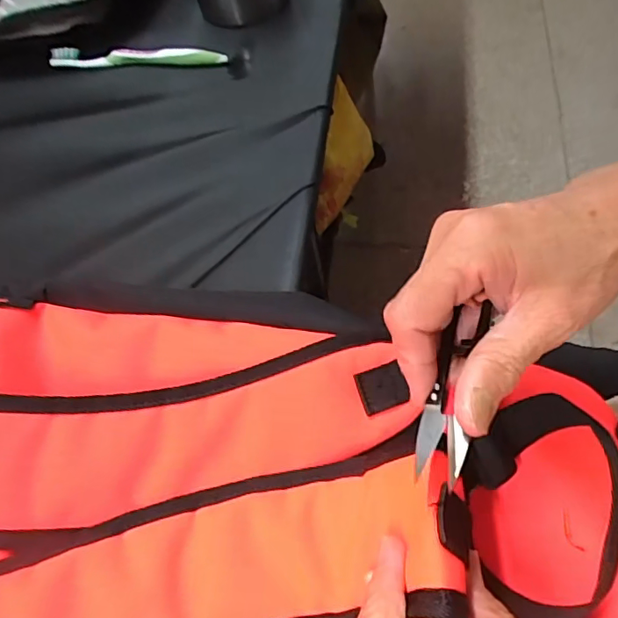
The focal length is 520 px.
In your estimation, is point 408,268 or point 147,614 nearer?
point 147,614

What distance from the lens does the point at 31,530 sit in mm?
271

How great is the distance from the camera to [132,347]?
32.5cm

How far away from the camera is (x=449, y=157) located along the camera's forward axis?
144.3cm

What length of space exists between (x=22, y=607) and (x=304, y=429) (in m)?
0.159

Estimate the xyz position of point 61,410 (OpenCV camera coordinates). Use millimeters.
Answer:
(-138, 57, 290)

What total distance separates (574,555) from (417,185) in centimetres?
124.5

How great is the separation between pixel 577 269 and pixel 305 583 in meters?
0.186

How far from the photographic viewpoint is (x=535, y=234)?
20.4 centimetres

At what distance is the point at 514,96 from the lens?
53.96 inches

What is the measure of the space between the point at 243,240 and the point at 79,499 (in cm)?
20.9

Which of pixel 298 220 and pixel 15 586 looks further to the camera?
pixel 298 220

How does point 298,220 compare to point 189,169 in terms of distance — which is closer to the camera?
point 298,220

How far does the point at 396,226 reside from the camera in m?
1.356

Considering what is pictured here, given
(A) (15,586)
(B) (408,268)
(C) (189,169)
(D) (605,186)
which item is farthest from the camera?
(B) (408,268)

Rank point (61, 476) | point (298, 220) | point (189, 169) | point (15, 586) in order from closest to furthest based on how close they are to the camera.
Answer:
1. point (15, 586)
2. point (61, 476)
3. point (298, 220)
4. point (189, 169)

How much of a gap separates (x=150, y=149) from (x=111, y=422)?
26.7 cm

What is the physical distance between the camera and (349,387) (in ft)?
0.976

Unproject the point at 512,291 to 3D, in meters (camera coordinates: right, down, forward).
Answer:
(0.083, -0.007, 0.212)

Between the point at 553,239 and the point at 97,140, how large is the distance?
0.414 m

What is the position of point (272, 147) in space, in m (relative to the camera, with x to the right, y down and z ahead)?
(-0.031, -0.138, 0.446)

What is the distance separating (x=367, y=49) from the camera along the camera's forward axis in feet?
3.423

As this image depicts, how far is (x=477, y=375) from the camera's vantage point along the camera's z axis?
8.05 inches
